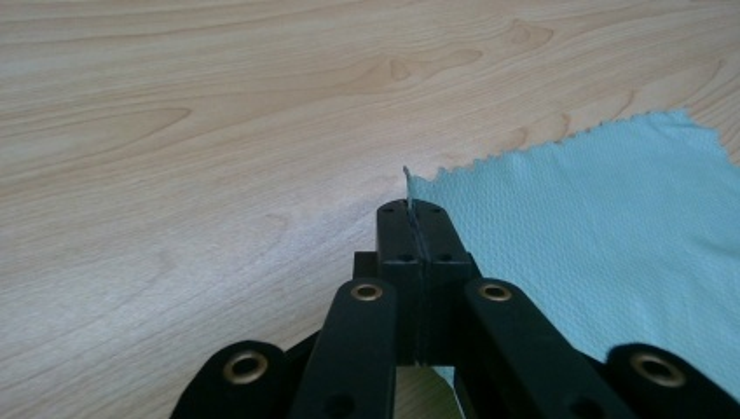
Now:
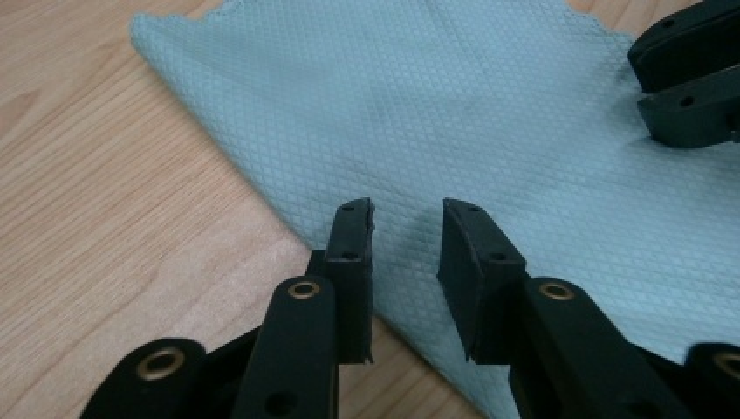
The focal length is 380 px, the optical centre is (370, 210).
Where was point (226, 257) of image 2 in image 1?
hidden
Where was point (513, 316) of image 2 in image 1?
on the gripper
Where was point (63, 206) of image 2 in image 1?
hidden
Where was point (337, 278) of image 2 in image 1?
on the gripper
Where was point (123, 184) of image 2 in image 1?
hidden
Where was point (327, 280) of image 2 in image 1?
on the gripper
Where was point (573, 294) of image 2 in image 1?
on the gripper
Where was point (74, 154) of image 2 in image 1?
hidden
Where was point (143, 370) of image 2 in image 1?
on the gripper
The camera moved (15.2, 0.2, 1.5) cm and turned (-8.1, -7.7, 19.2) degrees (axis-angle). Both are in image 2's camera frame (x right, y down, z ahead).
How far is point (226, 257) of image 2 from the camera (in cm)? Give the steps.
In image 1: hidden, so can't triangulate
Estimated depth ≈ 11.8 cm
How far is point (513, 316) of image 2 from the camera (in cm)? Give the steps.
In image 1: it moves with the camera, so can't triangulate
Estimated depth ≈ 7.0 cm
